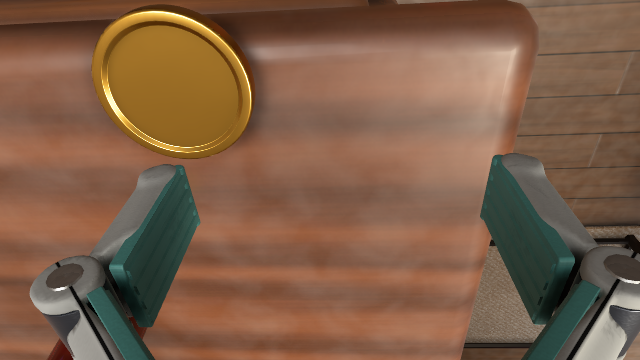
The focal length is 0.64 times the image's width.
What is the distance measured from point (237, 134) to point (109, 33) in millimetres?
71

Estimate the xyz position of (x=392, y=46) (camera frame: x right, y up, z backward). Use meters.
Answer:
(0.035, 0.064, -0.197)

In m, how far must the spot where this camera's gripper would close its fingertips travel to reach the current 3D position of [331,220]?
0.13

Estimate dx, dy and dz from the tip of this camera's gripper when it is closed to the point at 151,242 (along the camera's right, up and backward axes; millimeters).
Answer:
(-50, -14, 27)

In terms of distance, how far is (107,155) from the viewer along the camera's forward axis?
0.779ft

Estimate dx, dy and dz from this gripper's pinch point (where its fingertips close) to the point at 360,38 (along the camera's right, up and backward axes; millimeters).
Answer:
(14, 71, -60)

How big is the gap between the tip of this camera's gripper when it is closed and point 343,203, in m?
0.12

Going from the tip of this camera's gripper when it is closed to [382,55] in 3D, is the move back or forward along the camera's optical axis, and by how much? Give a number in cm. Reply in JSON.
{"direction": "forward", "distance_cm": 6.2}

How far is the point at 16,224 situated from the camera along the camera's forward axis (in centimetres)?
27.2

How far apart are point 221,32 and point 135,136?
0.239 feet

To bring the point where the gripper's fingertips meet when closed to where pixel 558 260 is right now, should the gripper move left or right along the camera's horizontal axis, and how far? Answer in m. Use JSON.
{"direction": "right", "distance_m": 0.047}

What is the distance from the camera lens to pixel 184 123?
0.684ft

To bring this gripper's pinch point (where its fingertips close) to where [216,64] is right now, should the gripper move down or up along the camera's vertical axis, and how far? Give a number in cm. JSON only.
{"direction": "up", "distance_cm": 5.6}

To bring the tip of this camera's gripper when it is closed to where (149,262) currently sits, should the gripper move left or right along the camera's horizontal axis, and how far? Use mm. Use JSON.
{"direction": "left", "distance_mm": 50}

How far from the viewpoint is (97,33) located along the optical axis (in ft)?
0.68

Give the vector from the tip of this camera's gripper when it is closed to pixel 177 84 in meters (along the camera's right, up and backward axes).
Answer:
(-0.073, 0.048, -0.060)

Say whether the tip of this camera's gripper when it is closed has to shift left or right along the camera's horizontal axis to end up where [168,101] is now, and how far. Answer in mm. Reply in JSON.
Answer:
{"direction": "left", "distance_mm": 79}

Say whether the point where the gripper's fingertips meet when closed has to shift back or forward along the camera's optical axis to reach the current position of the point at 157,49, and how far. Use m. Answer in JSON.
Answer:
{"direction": "forward", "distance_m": 0.050}

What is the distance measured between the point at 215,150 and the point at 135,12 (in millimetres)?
73

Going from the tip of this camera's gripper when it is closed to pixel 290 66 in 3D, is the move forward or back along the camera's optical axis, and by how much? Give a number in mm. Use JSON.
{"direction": "forward", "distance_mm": 67}
